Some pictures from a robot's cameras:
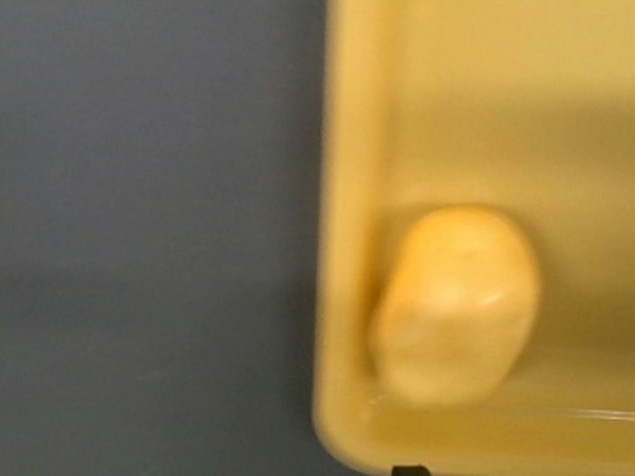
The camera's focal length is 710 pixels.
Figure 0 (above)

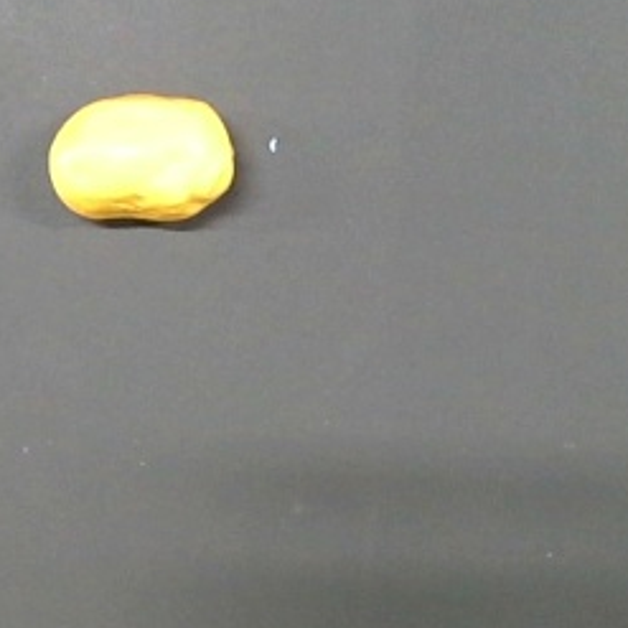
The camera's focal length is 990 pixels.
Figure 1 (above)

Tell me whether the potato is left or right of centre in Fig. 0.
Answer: Right.
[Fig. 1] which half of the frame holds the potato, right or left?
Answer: Left.
